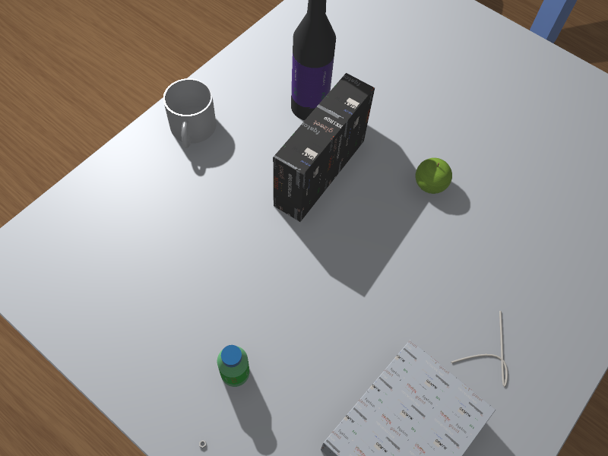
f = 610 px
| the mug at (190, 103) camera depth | 121.3 cm |
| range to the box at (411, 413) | 89.0 cm |
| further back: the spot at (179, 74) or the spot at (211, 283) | the spot at (179, 74) |
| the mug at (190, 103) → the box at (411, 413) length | 71.9 cm |
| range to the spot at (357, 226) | 111.1 cm |
